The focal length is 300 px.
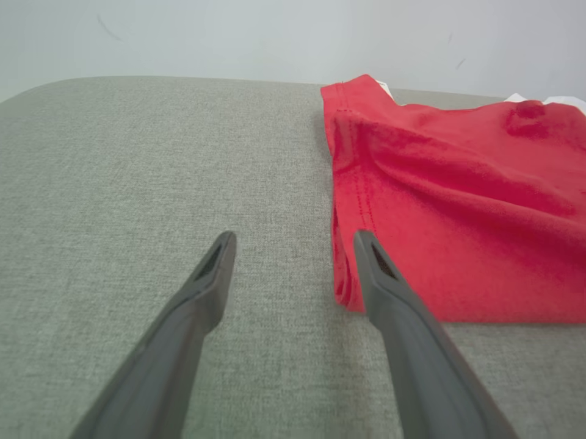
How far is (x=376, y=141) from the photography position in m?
0.179

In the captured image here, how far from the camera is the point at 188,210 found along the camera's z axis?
161 mm

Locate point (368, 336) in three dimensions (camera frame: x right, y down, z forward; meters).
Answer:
(0.030, 0.048, 0.122)

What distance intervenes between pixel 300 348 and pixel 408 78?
0.507 m

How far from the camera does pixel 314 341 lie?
4.70 inches

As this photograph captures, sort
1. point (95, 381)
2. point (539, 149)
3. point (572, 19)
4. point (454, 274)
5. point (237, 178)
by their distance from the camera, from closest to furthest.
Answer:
point (95, 381) < point (454, 274) < point (237, 178) < point (539, 149) < point (572, 19)

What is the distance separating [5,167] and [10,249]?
8.6 centimetres

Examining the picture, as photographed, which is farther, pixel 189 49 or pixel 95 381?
pixel 189 49

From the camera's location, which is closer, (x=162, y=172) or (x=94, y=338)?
(x=94, y=338)

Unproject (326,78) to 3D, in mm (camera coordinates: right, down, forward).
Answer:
(56, -235, 487)

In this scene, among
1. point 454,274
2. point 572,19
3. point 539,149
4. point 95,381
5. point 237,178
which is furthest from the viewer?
point 572,19

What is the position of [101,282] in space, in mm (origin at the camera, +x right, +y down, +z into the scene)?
(-86, 28, 131)

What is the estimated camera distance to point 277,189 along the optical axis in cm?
17.6

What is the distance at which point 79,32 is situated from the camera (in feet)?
1.398

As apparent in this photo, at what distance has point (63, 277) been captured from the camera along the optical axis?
131 millimetres

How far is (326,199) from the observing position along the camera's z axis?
0.172m

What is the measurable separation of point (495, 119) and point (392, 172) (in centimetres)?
13.0

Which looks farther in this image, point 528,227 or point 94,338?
point 528,227

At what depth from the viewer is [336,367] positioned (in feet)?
0.375

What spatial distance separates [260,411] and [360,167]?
0.450ft

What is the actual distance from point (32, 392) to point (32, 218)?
0.094m

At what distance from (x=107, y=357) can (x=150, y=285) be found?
1.23 inches

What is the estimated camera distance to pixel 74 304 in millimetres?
124
